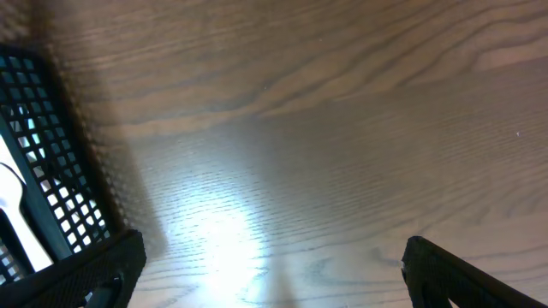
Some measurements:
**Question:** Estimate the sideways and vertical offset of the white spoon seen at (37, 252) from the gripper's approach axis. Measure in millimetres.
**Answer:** 255 millimetres left, 151 millimetres down

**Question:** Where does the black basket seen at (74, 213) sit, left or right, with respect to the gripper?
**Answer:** left

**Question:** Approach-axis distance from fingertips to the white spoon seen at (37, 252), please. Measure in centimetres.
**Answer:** 15.2 centimetres

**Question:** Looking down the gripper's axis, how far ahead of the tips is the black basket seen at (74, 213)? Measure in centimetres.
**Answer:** 13.4 centimetres

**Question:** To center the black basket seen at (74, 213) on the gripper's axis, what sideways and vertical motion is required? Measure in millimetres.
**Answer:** 182 millimetres left, 85 millimetres down

